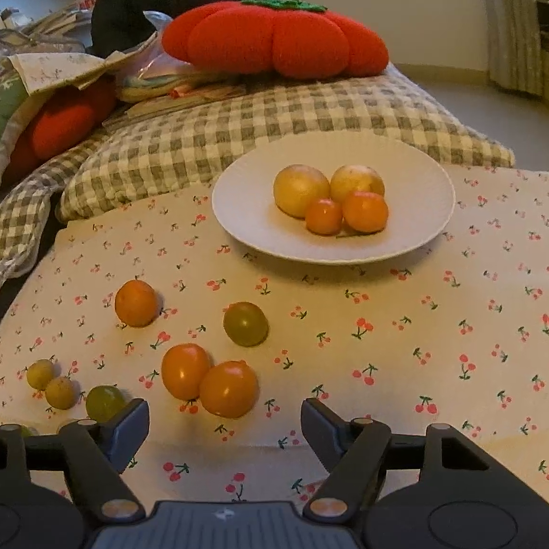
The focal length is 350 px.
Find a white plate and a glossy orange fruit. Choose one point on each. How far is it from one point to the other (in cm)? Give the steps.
White plate: at (420, 196), depth: about 25.1 cm
Glossy orange fruit: at (137, 305), depth: about 27.4 cm
Offset in the image plane: about 25.1 cm
Depth offset = 27.4 - 25.1 = 2.3 cm
Total distance = sqrt(offset in the image plane^2 + depth offset^2) = sqrt(25.1^2 + 2.3^2) = 25.2 cm
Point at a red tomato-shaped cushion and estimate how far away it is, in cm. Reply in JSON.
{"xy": [298, 39], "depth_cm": 34.7}
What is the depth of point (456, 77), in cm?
140.0
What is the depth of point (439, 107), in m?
0.317
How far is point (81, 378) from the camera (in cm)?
27.3
